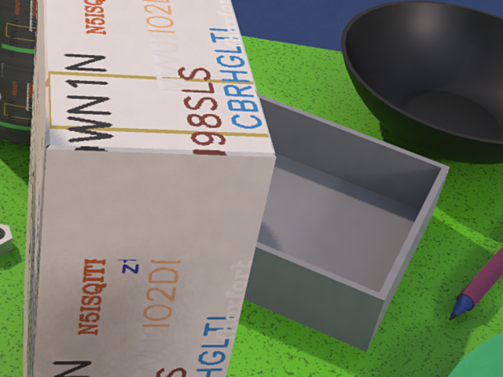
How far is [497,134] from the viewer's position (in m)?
0.688

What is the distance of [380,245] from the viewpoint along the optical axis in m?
0.581

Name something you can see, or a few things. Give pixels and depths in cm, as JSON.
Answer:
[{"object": "bowl", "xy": [431, 76], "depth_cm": 72.6}]

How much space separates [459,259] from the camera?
0.588 metres

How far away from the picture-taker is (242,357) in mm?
503

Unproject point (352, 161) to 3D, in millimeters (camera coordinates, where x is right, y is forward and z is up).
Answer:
(59, 613, 16)

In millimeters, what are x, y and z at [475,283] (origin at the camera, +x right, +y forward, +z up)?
(120, 558, -51)

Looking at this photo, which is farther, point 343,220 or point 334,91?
point 334,91

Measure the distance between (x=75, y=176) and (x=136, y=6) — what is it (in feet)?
0.250

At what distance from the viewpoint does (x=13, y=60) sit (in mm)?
559

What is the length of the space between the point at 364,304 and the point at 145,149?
26.0 centimetres

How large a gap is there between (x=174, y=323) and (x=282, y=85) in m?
0.408

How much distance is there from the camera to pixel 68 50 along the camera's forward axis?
0.968 ft

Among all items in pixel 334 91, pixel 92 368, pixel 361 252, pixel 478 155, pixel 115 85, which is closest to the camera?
pixel 115 85

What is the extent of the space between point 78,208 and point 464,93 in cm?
49.2

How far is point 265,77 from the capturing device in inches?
27.66

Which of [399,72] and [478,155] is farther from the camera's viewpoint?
[399,72]

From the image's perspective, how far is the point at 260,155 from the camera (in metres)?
0.273
